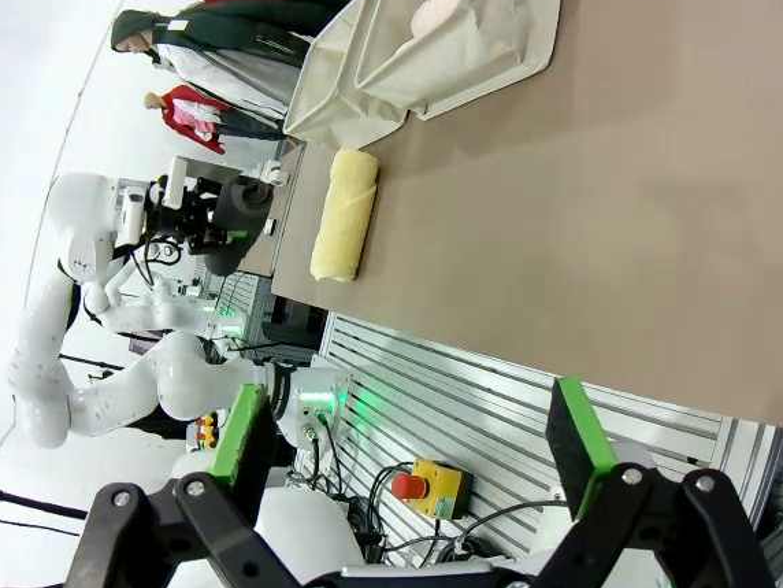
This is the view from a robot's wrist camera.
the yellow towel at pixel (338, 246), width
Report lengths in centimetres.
~8 cm
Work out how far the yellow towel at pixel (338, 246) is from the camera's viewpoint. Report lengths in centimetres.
~78 cm
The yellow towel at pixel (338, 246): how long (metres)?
~0.22 m
